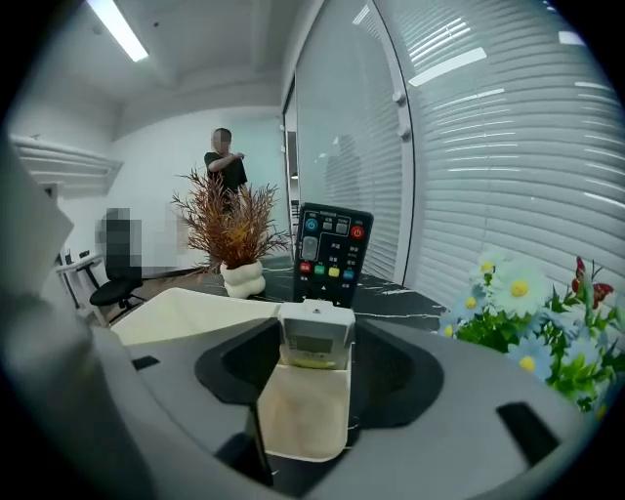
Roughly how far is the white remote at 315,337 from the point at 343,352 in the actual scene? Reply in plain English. The distance is about 0.023 meters.
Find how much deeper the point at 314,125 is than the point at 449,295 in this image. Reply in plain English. I'd say 0.496 meters.
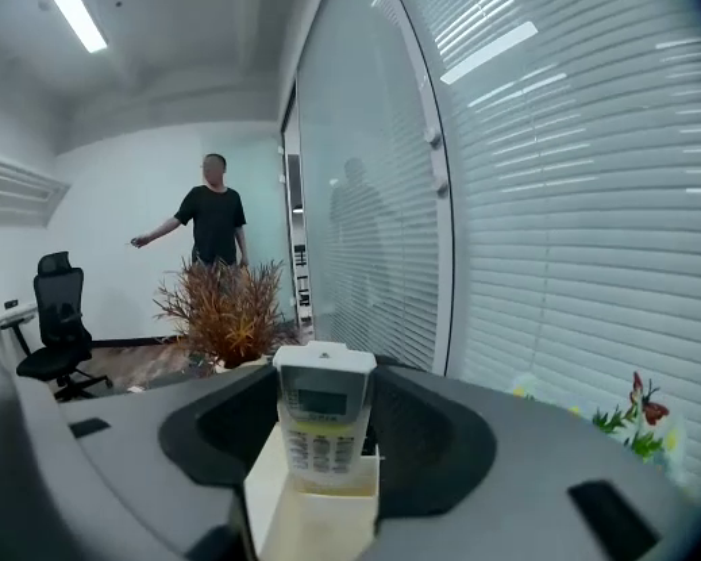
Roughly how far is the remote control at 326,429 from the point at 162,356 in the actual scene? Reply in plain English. The distance is about 2.526 meters.
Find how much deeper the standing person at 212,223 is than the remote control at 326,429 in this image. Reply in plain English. I'd say 1.108 meters.
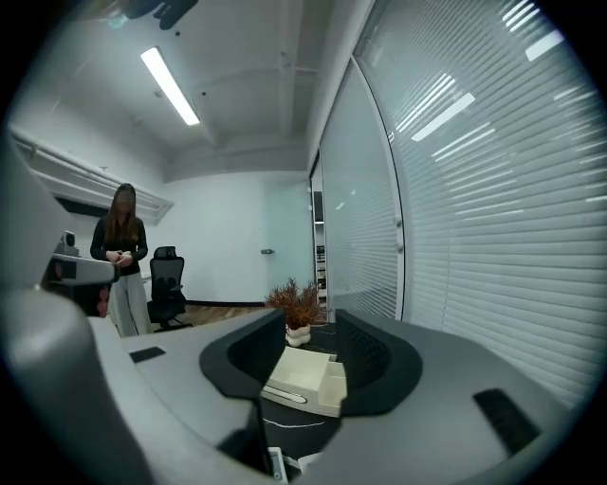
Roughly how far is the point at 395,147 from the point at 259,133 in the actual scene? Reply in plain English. The distance is about 3.014 meters.
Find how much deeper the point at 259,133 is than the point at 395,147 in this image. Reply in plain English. I'd say 1.988 meters.
